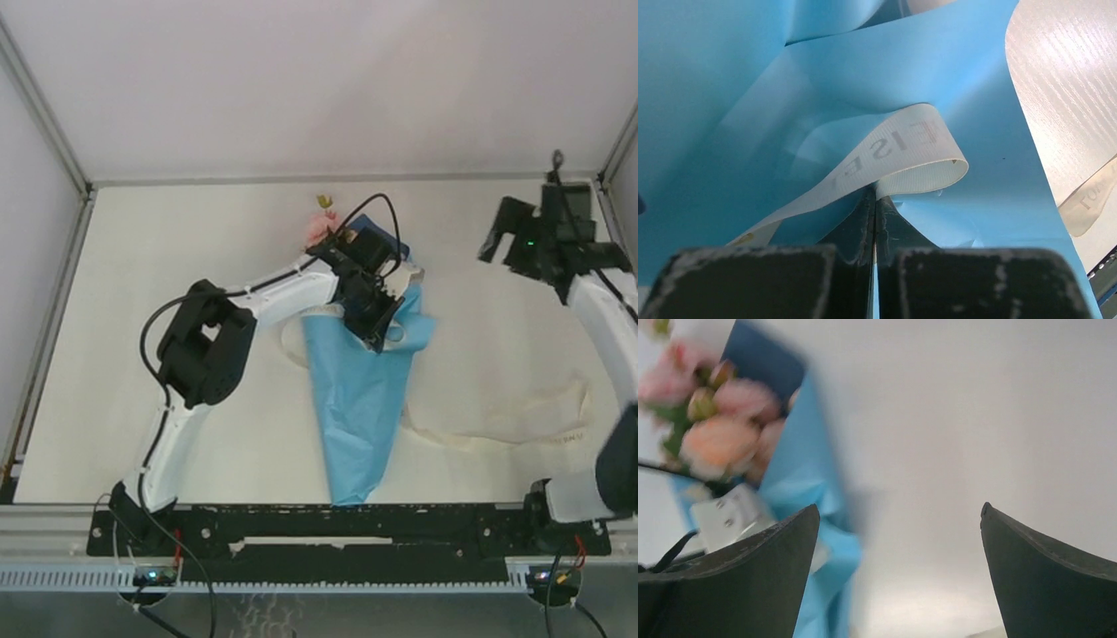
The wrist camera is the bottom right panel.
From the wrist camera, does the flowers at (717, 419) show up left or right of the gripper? Left
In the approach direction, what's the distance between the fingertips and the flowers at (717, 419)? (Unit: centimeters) 16.6cm
